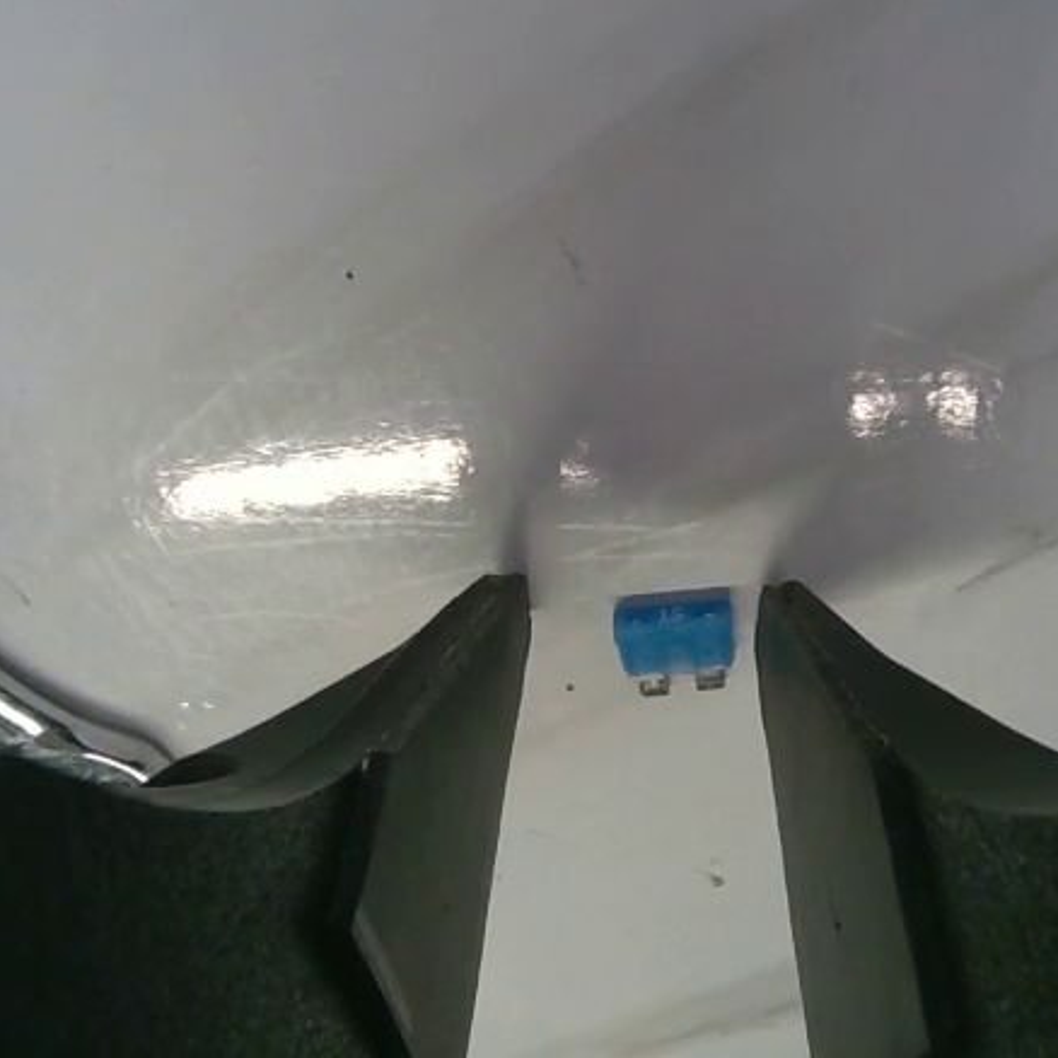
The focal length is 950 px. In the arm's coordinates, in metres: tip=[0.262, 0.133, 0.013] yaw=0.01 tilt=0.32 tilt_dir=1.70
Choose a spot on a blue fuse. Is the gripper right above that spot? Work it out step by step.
Blue fuse: at (670, 634)
Spot straight below the gripper: (624, 584)
Error right in the image: about 0.007 m
Error up in the image: about -0.007 m
Image right, in the arm's axes = (cos(yaw), sin(yaw)) = (cos(0.01), sin(0.01)) = (1.000, 0.010)
Image up, in the arm's axes = (-sin(yaw), cos(yaw)) = (-0.010, 1.000)
Move = error right * image right + error up * image up = 0.007 * (1.000, 0.010) + (-0.007) * (-0.010, 1.000) = (0.007, -0.007) m
Goal = tip + move = (0.262, 0.133) + (0.007, -0.007) = (0.269, 0.126) m
Distance to move = sqrt(0.007^2 + (-0.007)^2) = 0.010 m
Lined up (within 0.02 m)? 0.010 < 0.02, so yes
